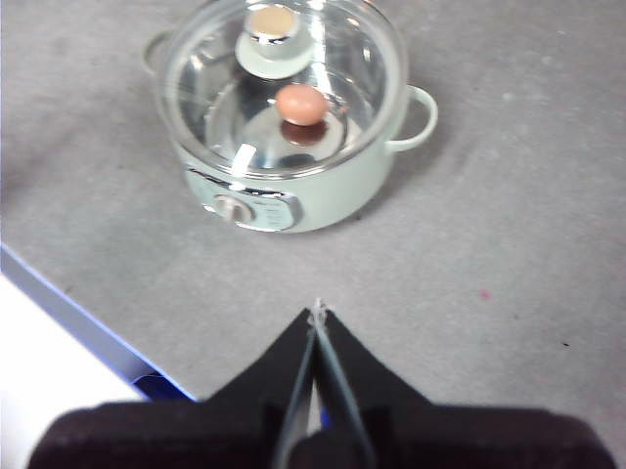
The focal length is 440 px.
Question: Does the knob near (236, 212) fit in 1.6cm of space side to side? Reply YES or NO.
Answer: NO.

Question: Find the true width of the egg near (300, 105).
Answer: The egg near (300, 105): about 5.2cm.

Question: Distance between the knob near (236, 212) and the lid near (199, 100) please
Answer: I'd say 14.3cm.

